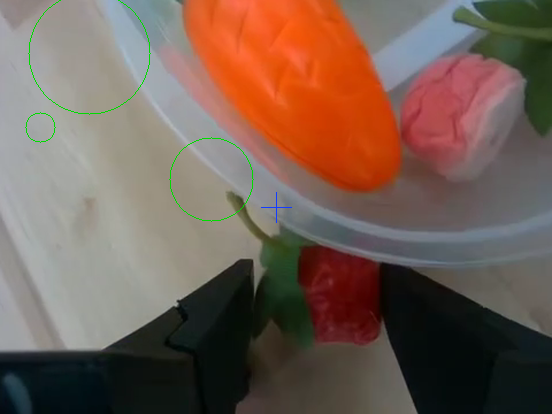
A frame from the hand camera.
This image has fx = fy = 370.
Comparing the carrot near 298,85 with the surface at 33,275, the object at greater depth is the surface at 33,275.
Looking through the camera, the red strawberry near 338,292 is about 9.8 centimetres away.
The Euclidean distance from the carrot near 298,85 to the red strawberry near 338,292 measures 5.3 centimetres.
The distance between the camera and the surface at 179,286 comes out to 12.8 centimetres.
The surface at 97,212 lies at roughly 14.0 centimetres from the camera.
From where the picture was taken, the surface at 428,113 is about 8.3 centimetres away.
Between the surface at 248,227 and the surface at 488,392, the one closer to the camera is the surface at 488,392.
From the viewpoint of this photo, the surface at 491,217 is 10.5 centimetres away.
